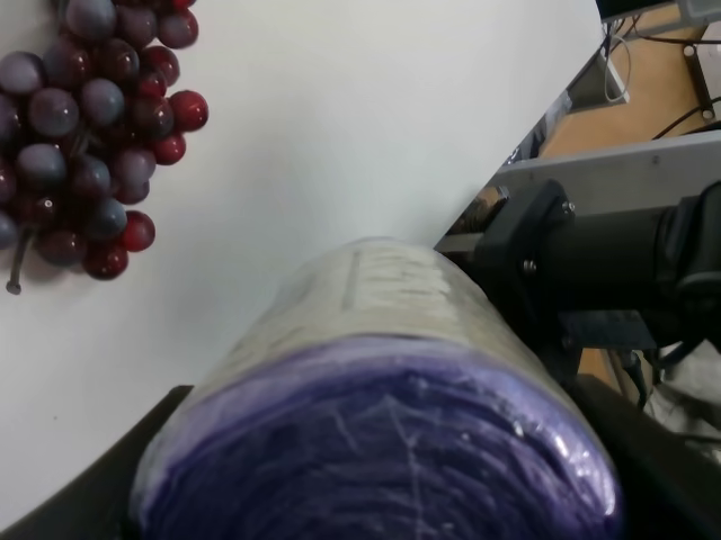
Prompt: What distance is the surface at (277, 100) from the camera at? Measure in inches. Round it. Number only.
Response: 16

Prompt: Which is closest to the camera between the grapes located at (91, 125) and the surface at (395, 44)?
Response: grapes located at (91, 125)

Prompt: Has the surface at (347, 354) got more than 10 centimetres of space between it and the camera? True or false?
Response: false

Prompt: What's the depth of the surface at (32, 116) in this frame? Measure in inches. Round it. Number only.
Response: 10

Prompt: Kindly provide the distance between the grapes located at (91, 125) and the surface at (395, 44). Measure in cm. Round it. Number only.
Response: 26

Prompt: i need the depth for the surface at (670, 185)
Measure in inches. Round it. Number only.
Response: 32

